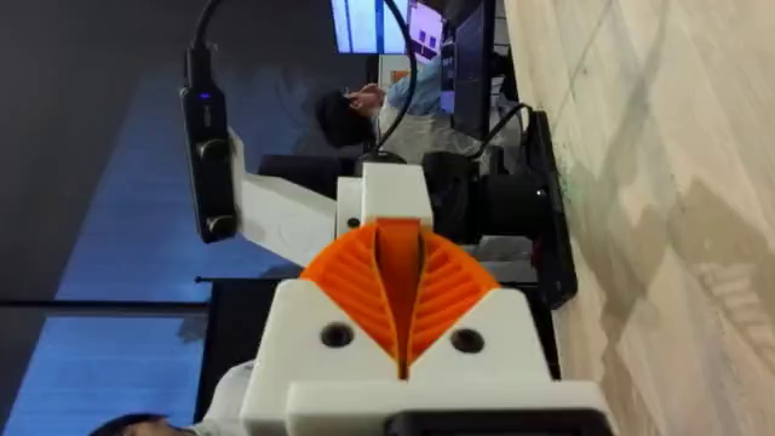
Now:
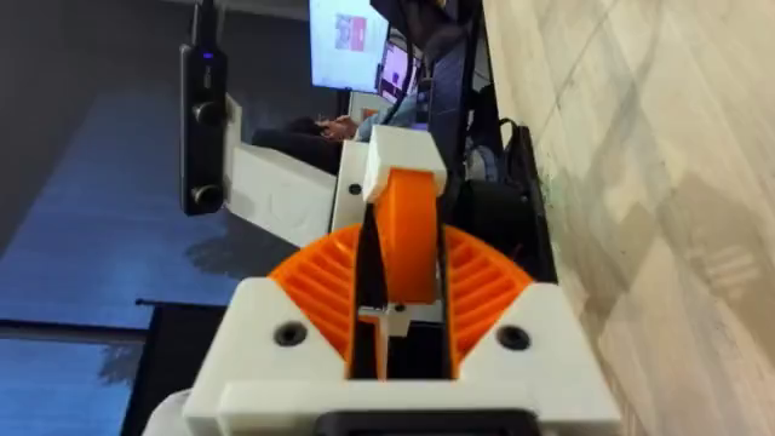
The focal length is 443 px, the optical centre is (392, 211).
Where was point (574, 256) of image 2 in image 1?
[592, 255]
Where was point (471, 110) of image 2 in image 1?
[497, 78]
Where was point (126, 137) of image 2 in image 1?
[167, 124]
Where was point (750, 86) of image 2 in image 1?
[754, 102]
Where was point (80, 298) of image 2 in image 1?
[146, 278]
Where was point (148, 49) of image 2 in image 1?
[176, 34]
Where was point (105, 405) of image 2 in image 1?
[180, 372]
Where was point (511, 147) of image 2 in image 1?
[529, 134]
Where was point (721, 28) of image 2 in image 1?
[727, 32]
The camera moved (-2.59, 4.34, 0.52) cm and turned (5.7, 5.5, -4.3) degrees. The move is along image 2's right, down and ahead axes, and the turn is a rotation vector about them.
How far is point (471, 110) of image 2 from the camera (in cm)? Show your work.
Same point in image 1: (497, 78)
Lens distortion: small
Without the rotation = (497, 78) rotated by (-5.7, -5.5, 4.3) degrees = (459, 133)
Parallax in y = 133 - 110 = 23 px
Pixels from centre = 133 - 211 = -78 px
Depth = (focal length · move down - pixels from centre · move ahead) / parallax = (443 · 4.34 - (-78) · 0.52) / 23 = (1922.62 - (-40.56)) / 23 = 1963.18 / 23 = 85.4 cm
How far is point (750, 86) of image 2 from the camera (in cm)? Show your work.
Same point in image 1: (754, 102)
Lens distortion: small
Without the rotation = (754, 102) rotated by (-5.7, -5.5, 4.3) degrees = (688, 177)
Parallax in y = 177 - 86 = 91 px
Pixels from centre = 177 - 211 = -34 px
Depth = (focal length · move down - pixels from centre · move ahead) / parallax = (443 · 4.34 - (-34) · 0.52) / 91 = (1922.62 - (-17.68)) / 91 = 1940.3 / 91 = 21.3 cm
